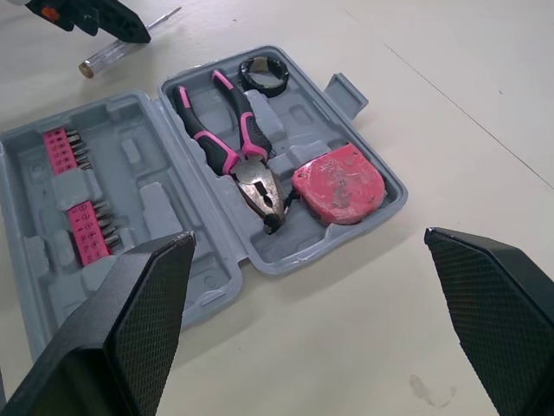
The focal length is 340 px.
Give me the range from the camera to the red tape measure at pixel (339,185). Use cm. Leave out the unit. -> 23.9
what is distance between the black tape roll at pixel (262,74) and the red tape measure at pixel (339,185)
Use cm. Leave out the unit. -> 14.3
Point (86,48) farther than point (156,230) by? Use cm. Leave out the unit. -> 11.9
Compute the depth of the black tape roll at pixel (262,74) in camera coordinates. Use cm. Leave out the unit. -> 31.5
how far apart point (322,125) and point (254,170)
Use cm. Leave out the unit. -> 7.2
